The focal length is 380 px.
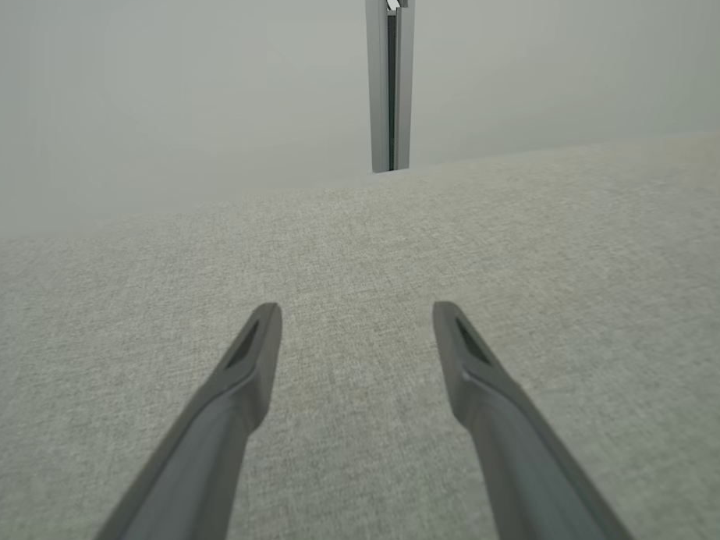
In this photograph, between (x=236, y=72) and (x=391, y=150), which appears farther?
(x=391, y=150)

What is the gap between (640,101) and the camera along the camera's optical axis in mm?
672

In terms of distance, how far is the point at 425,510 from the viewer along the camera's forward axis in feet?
0.323

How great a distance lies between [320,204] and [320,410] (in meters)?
0.172

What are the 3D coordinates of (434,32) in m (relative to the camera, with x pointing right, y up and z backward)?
(0.106, 0.340, -0.551)

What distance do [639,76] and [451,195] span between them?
63.6 cm

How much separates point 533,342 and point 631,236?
10.6 centimetres

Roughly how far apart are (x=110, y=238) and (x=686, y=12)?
87.8cm

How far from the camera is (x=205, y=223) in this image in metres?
0.263

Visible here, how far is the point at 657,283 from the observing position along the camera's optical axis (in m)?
0.164

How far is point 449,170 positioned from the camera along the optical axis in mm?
311

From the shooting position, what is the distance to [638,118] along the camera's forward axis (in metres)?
0.690

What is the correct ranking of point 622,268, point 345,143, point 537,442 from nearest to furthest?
1. point 537,442
2. point 622,268
3. point 345,143

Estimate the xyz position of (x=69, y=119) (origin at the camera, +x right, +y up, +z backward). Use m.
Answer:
(-0.393, 0.204, -0.518)

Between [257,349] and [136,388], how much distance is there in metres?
0.087

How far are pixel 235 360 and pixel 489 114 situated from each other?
2.182ft

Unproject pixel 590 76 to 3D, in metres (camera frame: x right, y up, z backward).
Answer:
(0.384, 0.324, -0.630)

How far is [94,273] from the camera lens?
8.50 inches

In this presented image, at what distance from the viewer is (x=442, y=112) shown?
620mm

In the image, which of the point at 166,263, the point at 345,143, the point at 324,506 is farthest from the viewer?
the point at 345,143

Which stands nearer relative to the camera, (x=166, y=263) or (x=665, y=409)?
(x=665, y=409)

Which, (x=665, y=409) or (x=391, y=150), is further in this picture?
(x=391, y=150)

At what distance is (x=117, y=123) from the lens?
0.535 metres
